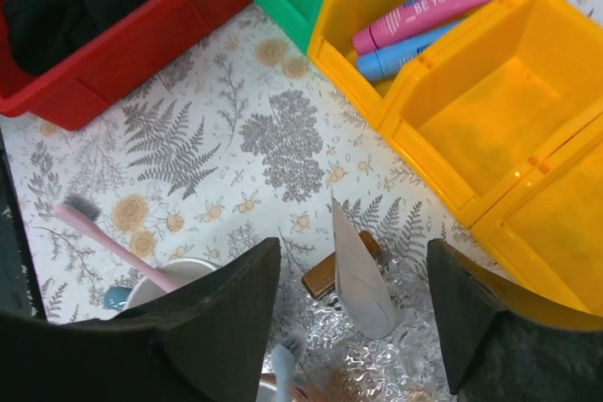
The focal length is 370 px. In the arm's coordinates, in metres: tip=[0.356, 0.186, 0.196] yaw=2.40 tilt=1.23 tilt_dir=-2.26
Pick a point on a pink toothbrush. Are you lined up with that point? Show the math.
Pink toothbrush: pixel (76, 212)
Where the gripper would land, going straight down: (369, 270)
Error right in the picture ≈ -0.161 m
Error up in the picture ≈ 0.030 m
Picture right, in the arm's axes = (cos(yaw), sin(yaw)) = (cos(2.40), sin(2.40)) = (-0.737, 0.675)
Picture up, in the arm's axes = (-sin(yaw), cos(yaw)) = (-0.675, -0.737)
Move = error right · picture right + error up · picture up = -0.161 · (-0.737, 0.675) + 0.030 · (-0.675, -0.737) = (0.098, -0.131) m
Goal = tip + move = (0.356, 0.186) + (0.098, -0.131) = (0.454, 0.055) m
Length of the move = √(0.098² + (-0.131)²) = 0.164 m
Lined up (within 0.02 m)? 0.164 ≥ 0.02, so no
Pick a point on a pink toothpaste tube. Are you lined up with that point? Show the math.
Pink toothpaste tube: pixel (418, 22)
Where the gripper would land, going straight down: (369, 270)
Error right in the picture ≈ 0.042 m
Error up in the picture ≈ 0.250 m
Picture right, in the arm's axes = (cos(yaw), sin(yaw)) = (cos(2.40), sin(2.40)) = (-0.737, 0.675)
Picture up, in the arm's axes = (-sin(yaw), cos(yaw)) = (-0.675, -0.737)
Move = error right · picture right + error up · picture up = 0.042 · (-0.737, 0.675) + 0.250 · (-0.675, -0.737) = (-0.200, -0.156) m
Goal = tip + move = (0.356, 0.186) + (-0.200, -0.156) = (0.156, 0.030) m
Length of the move = √((-0.200)² + (-0.156)²) = 0.254 m
Lined up (within 0.02 m)? 0.254 ≥ 0.02, so no
